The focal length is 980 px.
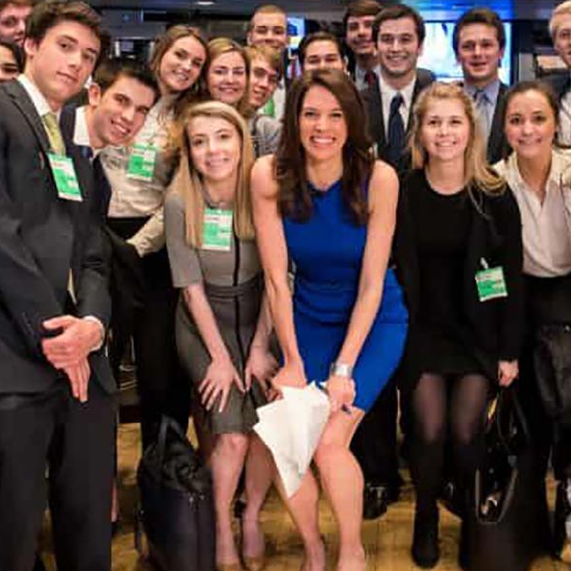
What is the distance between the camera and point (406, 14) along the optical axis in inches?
155

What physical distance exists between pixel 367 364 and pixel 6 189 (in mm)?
1267

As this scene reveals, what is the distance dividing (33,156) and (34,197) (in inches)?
4.0

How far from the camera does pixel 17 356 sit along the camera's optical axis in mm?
2416

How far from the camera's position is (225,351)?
3.22m

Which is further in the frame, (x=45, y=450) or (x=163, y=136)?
(x=163, y=136)

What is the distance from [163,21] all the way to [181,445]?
2.83 meters

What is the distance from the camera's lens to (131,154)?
3.51 metres

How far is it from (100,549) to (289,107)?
141cm

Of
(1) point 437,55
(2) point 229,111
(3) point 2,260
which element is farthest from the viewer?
(1) point 437,55

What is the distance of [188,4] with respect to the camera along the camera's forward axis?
5099 mm

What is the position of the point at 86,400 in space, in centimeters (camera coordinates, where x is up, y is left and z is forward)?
(-30, 52, 265)

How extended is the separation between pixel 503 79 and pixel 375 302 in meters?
2.77

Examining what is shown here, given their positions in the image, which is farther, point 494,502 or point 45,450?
point 494,502

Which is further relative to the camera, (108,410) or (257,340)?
(257,340)

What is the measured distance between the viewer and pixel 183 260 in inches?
126

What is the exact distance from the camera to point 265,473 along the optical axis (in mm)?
3352

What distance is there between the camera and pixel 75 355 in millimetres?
2460

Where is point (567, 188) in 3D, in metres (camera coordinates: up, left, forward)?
(0.31, -0.90, 3.05)

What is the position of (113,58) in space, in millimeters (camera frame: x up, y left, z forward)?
(825, 622, 3550)

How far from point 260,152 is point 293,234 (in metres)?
0.80

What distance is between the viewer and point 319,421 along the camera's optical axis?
2963mm

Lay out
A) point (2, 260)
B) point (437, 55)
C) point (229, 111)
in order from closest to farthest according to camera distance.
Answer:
1. point (2, 260)
2. point (229, 111)
3. point (437, 55)
